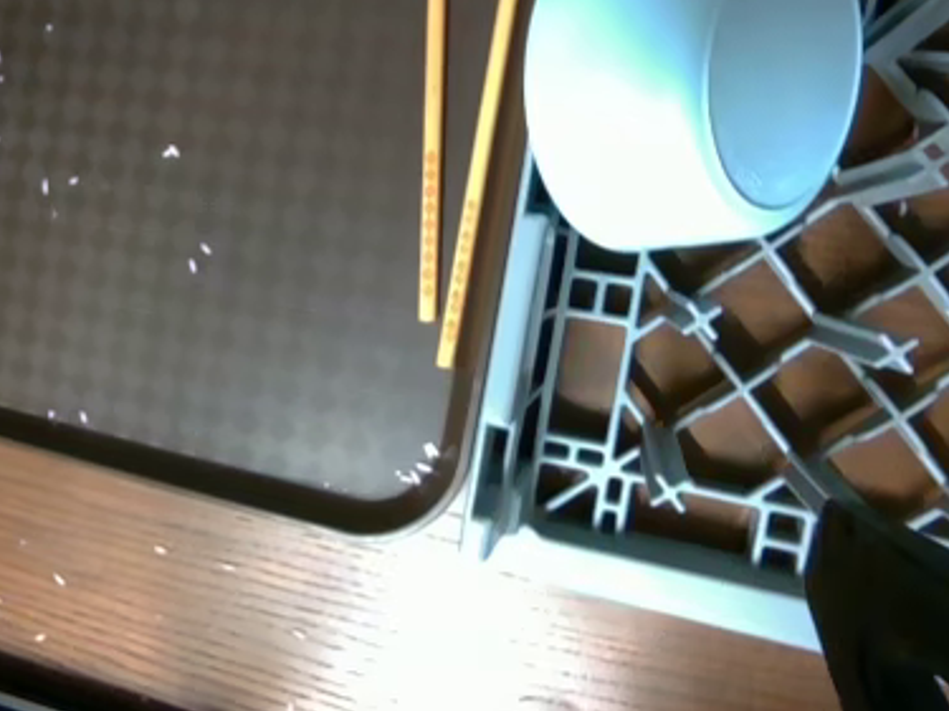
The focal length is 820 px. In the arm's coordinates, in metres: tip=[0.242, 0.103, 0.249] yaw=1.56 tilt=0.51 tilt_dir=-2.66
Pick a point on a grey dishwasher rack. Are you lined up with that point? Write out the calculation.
Grey dishwasher rack: pixel (904, 451)
Going straight down, the gripper lands at: (529, 389)
Error right in the image ≈ 0.132 m
Error up in the image ≈ -0.028 m
Image right, in the arm's axes = (cos(yaw), sin(yaw)) = (cos(1.56), sin(1.56)) = (0.011, 1.000)
Image up, in the arm's axes = (-sin(yaw), cos(yaw)) = (-1.000, 0.011)
Move = error right * image right + error up * image up = 0.132 * (0.011, 1.000) + (-0.028) * (-1.000, 0.011) = (0.029, 0.132) m
New position = tip + move = (0.242, 0.103) + (0.029, 0.132) = (0.271, 0.235) m
Length of the move = sqrt(0.029^2 + 0.132^2) = 0.135 m
Lined up (within 0.02 m)? 0.135 >= 0.02, so no
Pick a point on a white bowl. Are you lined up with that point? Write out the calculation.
White bowl: pixel (687, 61)
Going straight down, the gripper lands at: (529, 389)
Error right in the image ≈ 0.045 m
Error up in the image ≈ 0.091 m
Image right, in the arm's axes = (cos(yaw), sin(yaw)) = (cos(1.56), sin(1.56)) = (0.011, 1.000)
Image up, in the arm's axes = (-sin(yaw), cos(yaw)) = (-1.000, 0.011)
Move = error right * image right + error up * image up = 0.045 * (0.011, 1.000) + 0.091 * (-1.000, 0.011) = (-0.091, 0.046) m
New position = tip + move = (0.242, 0.103) + (-0.091, 0.046) = (0.151, 0.149) m
Length of the move = sqrt((-0.091)^2 + 0.046^2) = 0.102 m
Lined up (within 0.02 m)? 0.102 >= 0.02, so no
